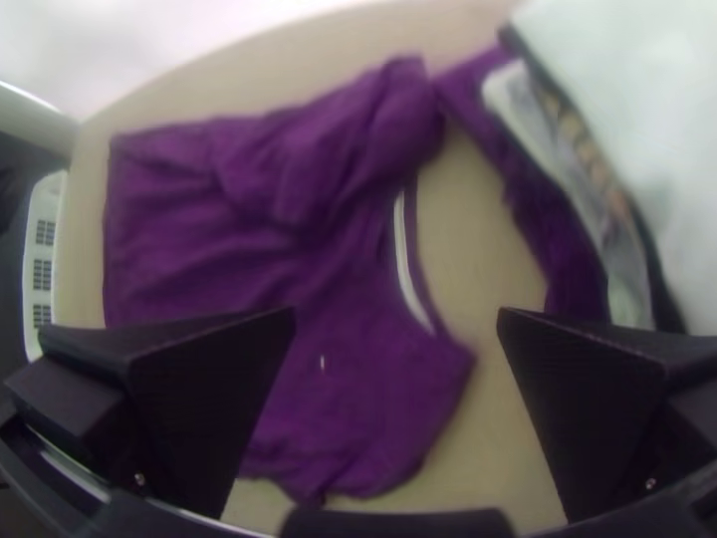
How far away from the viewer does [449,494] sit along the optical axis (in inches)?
10.48

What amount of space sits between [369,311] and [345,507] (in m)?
0.222

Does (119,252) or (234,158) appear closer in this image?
(234,158)

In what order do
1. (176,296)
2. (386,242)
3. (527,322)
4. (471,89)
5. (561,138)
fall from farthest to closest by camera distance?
(176,296) > (386,242) > (471,89) > (561,138) > (527,322)

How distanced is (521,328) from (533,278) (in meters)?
0.186

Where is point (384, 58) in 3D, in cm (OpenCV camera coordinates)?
(2.3, -21.8, 30.8)

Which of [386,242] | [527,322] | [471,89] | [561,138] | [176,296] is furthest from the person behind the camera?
[176,296]

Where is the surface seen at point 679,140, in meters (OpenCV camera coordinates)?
(0.128, -0.048, 0.084)

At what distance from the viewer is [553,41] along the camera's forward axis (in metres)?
0.125

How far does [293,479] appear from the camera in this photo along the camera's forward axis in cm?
30.3

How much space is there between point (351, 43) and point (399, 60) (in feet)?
0.297

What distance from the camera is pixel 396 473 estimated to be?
0.267 m

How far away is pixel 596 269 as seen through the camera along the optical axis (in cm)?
19.4

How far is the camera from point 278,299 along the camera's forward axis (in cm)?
32.3

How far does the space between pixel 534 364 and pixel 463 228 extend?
0.671 ft

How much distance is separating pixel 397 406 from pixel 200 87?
47.7 centimetres

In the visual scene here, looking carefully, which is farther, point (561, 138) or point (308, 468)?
point (308, 468)

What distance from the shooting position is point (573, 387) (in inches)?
2.52

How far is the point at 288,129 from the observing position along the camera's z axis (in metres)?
0.313

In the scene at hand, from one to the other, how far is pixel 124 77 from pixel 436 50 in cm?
78.8

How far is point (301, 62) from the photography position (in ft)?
1.134

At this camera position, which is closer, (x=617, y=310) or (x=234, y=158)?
(x=617, y=310)

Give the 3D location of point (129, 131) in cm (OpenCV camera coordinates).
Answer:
(-41.9, -22.6, 47.5)
